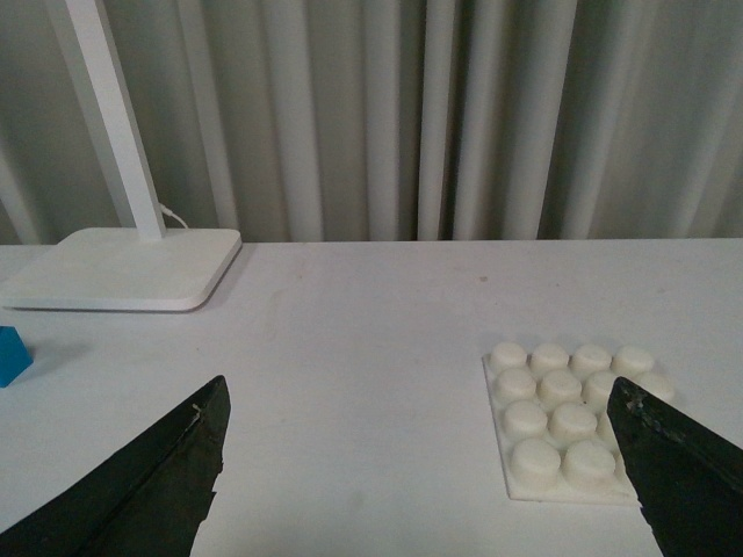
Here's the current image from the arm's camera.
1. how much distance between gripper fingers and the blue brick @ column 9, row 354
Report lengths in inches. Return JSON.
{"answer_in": 15.2}
